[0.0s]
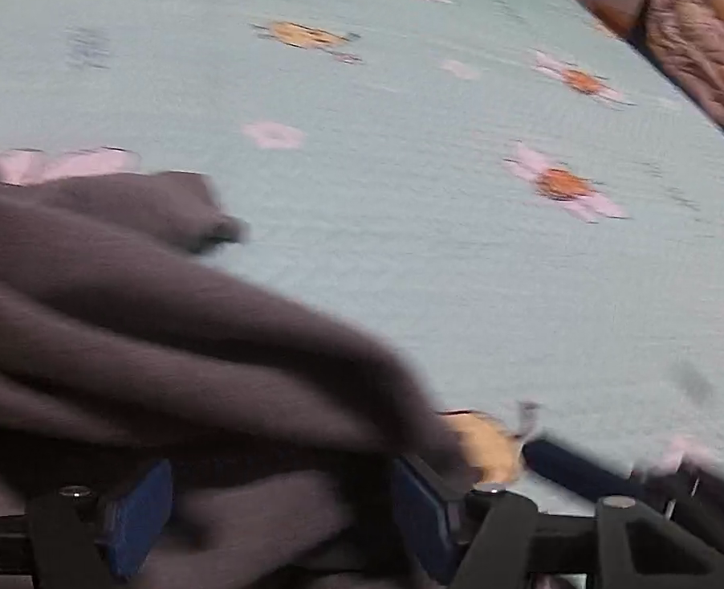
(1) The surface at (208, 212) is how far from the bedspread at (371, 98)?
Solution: They're about 29.9 centimetres apart.
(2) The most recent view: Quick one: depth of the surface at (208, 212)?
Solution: Close to 39.5 centimetres.
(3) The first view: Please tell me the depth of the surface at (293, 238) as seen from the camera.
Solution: Roughly 42.8 centimetres from the viewpoint.
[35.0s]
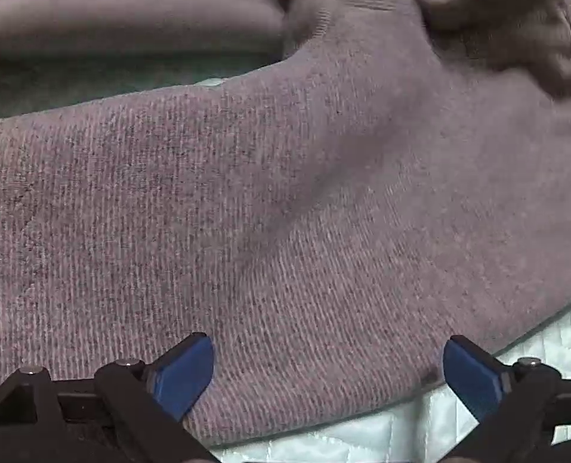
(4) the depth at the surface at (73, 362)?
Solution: Its depth is about 12.5 centimetres.
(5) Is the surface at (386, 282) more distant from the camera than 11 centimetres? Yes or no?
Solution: Yes
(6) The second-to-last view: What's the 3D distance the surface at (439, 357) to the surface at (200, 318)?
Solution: Estimated: 23.4 centimetres.
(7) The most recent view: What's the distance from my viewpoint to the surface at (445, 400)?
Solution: It's roughly 16.5 centimetres from the lens.
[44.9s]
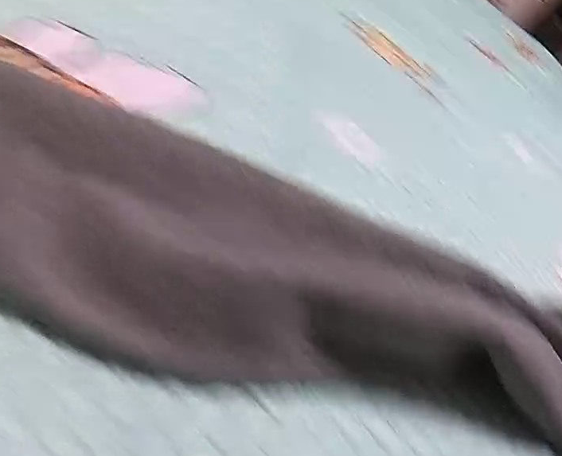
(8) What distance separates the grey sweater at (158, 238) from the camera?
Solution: That's 24.1 centimetres.
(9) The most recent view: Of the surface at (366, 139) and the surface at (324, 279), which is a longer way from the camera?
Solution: The more distant is the surface at (366, 139).
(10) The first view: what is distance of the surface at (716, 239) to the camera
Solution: The depth is 64.8 centimetres.
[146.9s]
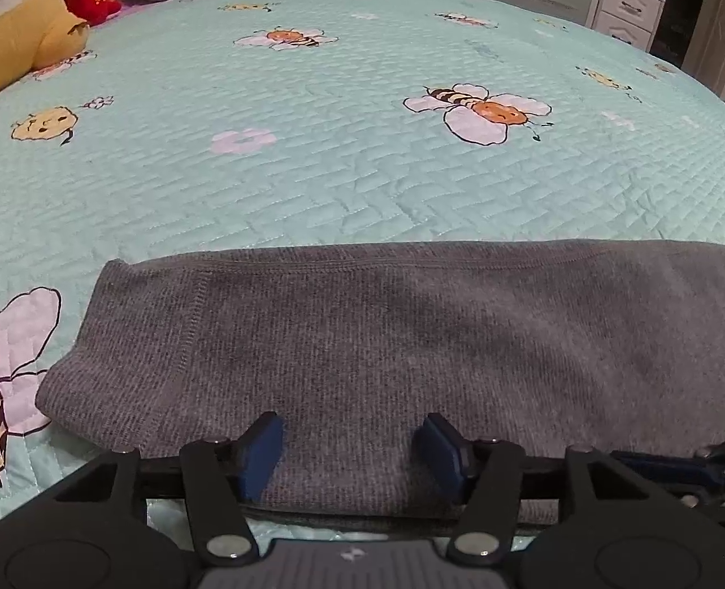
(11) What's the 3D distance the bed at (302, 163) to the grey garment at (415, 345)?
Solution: ~17.1 centimetres
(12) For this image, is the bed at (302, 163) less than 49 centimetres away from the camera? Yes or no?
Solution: Yes
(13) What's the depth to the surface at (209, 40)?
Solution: I'd say 50.4 centimetres.
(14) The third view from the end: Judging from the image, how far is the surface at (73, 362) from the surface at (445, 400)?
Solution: approx 14.2 centimetres
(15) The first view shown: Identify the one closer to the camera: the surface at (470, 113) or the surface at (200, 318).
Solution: The surface at (200, 318) is nearer the lens.
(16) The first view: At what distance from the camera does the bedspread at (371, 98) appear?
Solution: It's roughly 62.2 centimetres from the lens.
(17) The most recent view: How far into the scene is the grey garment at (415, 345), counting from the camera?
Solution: The depth is 16.9 centimetres.
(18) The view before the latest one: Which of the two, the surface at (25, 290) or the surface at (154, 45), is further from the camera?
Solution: The surface at (154, 45) is the farther one.
